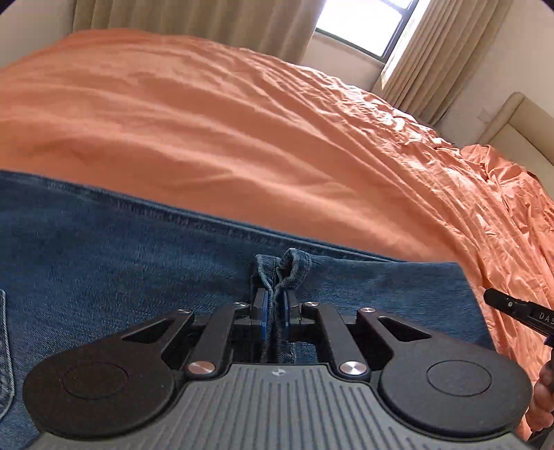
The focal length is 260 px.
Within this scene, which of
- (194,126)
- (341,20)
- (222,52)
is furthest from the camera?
(341,20)

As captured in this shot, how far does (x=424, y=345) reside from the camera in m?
0.064

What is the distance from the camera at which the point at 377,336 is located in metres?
0.076

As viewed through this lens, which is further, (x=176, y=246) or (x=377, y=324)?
(x=176, y=246)

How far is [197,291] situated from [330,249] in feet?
0.336

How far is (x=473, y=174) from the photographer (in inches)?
27.30

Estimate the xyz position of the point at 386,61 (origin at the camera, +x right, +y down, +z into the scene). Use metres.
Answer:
(0.742, -1.154, 1.354)

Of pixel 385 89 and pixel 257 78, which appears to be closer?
pixel 257 78

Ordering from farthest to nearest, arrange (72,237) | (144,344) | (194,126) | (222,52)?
(222,52)
(194,126)
(72,237)
(144,344)

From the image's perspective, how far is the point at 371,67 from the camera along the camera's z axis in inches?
53.45

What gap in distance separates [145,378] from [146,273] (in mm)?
99

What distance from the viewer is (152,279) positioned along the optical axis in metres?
0.139

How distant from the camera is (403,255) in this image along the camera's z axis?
0.267 metres

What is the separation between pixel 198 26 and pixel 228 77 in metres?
0.971

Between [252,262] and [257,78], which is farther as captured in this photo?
[257,78]

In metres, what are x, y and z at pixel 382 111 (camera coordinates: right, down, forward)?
(0.328, -0.376, 0.698)

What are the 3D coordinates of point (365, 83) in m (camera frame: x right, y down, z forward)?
(0.588, -0.986, 1.434)

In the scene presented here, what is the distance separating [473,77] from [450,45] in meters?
0.327

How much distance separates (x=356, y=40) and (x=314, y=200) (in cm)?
170.0

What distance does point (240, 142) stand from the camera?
285 mm

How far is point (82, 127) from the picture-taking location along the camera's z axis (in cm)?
19.4

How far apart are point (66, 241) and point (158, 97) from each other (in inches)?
10.15

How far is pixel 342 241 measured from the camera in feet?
0.798
